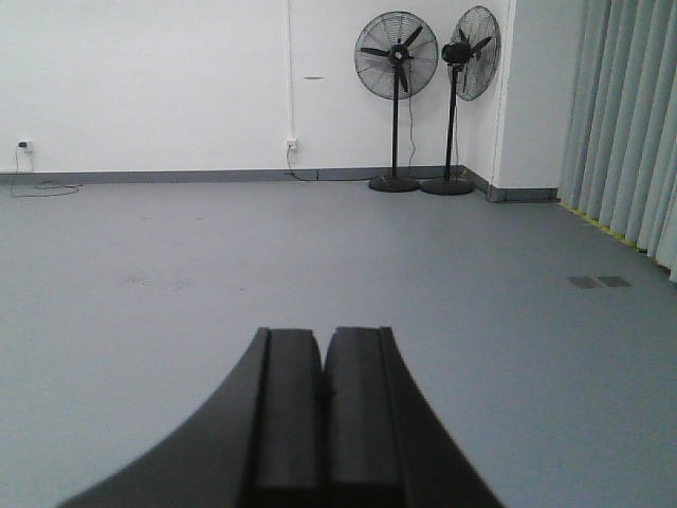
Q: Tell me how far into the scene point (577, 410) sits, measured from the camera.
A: about 1.51 m
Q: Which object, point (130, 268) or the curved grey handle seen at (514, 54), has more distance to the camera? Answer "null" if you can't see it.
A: null
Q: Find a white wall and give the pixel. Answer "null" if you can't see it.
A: (149, 85)
